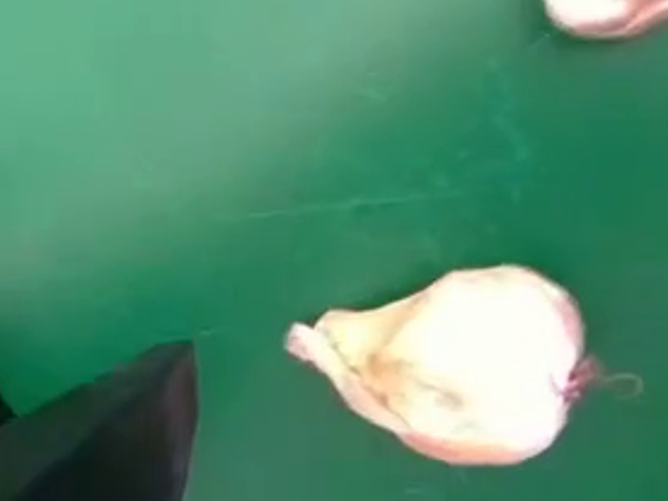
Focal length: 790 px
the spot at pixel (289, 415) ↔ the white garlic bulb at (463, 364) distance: 68 mm
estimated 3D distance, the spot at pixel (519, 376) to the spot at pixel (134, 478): 89 mm
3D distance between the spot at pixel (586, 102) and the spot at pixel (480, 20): 31 mm
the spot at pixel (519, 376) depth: 155 mm
